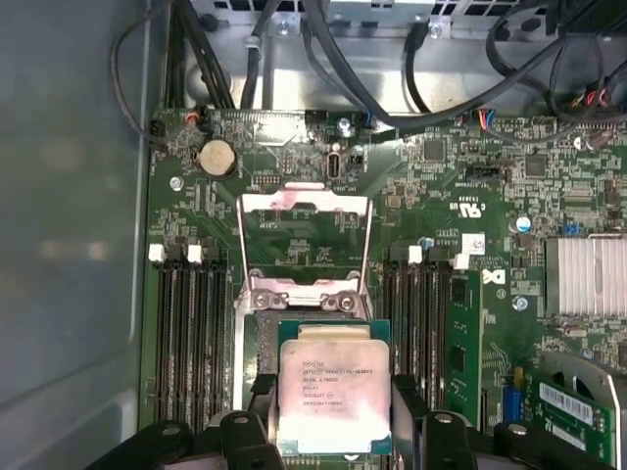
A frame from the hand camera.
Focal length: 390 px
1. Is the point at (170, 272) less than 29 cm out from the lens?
Yes.
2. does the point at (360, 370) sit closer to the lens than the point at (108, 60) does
Yes.
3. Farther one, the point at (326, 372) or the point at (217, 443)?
The point at (326, 372).
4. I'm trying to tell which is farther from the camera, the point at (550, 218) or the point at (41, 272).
The point at (550, 218).
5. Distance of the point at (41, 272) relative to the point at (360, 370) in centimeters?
12.4 cm.
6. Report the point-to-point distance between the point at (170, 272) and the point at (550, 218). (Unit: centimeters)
21.5 cm.
